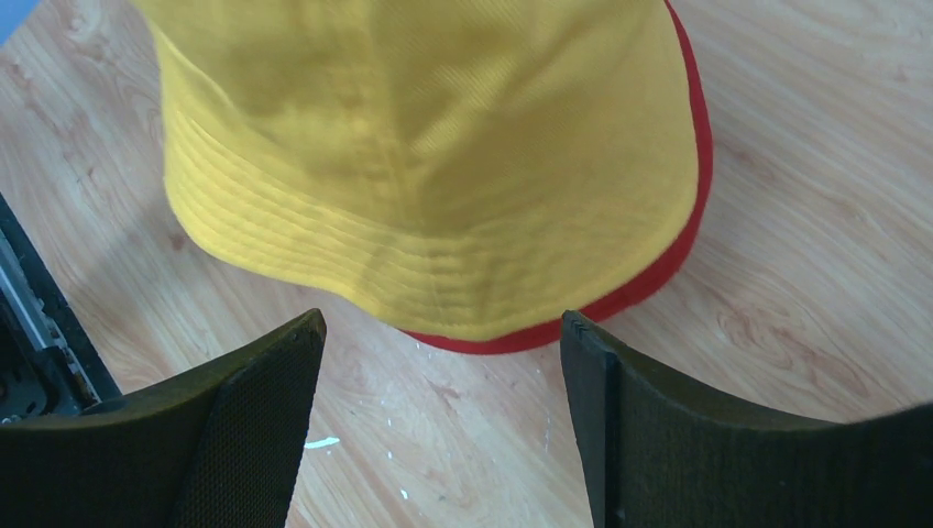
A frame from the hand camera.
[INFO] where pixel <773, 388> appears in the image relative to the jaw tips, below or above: below
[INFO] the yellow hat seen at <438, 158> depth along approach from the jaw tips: 0.013 m
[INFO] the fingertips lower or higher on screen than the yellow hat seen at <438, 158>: lower
